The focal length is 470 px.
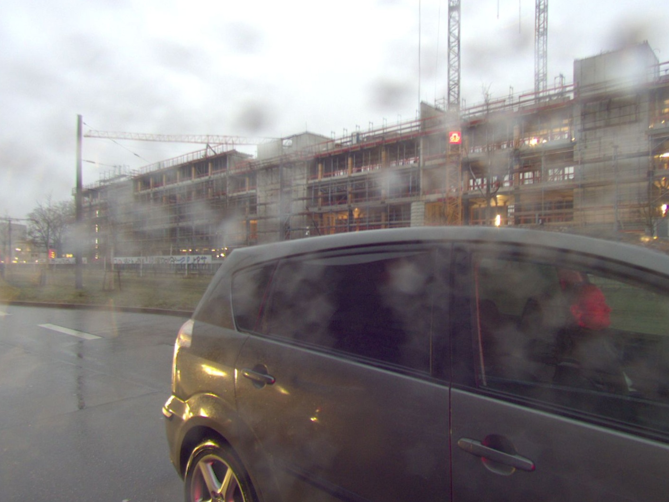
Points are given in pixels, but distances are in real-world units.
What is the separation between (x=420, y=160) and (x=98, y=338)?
1885 inches

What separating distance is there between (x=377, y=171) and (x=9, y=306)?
171ft

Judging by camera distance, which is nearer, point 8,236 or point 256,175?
point 8,236

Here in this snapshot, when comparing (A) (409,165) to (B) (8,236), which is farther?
(A) (409,165)

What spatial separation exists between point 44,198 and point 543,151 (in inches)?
1607

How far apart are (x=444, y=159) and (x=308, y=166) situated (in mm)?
21911

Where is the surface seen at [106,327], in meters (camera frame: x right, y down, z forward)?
(-5.06, 1.65, 10.59)

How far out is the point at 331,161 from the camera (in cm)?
6478

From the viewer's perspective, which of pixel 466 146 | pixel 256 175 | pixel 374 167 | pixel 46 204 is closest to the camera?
pixel 466 146

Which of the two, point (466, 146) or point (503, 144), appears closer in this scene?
point (503, 144)

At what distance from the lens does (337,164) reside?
66.2m

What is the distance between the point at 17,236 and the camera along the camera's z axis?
125 ft

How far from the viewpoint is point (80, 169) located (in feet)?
90.5

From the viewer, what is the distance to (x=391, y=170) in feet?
184

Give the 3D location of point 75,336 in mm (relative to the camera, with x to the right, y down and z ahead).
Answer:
(-5061, 1642, 9366)

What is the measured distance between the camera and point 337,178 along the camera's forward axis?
62.1m

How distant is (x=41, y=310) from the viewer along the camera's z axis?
1454 cm

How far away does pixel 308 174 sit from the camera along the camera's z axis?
6636 centimetres

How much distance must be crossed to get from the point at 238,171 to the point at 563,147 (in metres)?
50.0

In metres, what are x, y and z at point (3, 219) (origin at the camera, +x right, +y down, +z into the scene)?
(-25.72, -2.36, 37.34)

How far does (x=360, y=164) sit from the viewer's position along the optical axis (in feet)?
216

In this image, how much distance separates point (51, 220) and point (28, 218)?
123 centimetres

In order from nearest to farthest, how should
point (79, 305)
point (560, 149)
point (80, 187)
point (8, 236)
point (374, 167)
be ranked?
1. point (79, 305)
2. point (80, 187)
3. point (8, 236)
4. point (560, 149)
5. point (374, 167)
